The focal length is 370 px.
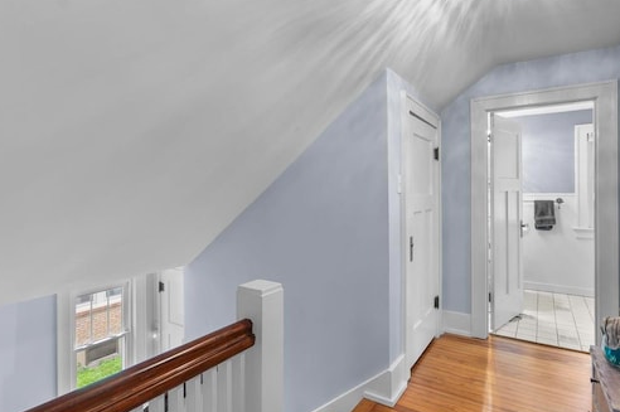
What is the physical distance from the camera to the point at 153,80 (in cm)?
128

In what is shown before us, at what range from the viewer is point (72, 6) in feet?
3.17

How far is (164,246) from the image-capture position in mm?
2418

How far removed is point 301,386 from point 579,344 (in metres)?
2.25

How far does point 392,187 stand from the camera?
2.18 meters

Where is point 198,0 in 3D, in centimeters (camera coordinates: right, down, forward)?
(-34, -63, 113)

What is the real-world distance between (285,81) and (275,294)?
3.04 feet

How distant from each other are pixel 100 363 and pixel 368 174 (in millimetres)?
2691

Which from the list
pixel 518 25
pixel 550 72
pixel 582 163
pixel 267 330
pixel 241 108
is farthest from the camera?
pixel 582 163

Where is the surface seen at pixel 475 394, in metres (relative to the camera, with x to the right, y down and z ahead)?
(1.00, 1.13, 2.25)

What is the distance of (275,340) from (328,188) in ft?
3.87

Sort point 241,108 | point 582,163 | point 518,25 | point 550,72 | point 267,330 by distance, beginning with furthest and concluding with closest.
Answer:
1. point 582,163
2. point 550,72
3. point 518,25
4. point 241,108
5. point 267,330

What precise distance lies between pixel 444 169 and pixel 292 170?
1.48 meters

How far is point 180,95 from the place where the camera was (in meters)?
1.40

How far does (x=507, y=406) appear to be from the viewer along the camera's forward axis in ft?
6.99

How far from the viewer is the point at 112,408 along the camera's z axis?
0.88 metres

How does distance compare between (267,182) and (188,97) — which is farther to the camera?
(267,182)

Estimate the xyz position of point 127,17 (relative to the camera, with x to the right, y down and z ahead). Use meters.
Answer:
(-0.51, -0.54, 1.06)

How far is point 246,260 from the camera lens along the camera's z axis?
104 inches

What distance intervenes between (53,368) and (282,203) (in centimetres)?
196

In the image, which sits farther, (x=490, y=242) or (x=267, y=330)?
(x=490, y=242)

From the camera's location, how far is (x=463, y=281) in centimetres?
312

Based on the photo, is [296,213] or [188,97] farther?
[296,213]
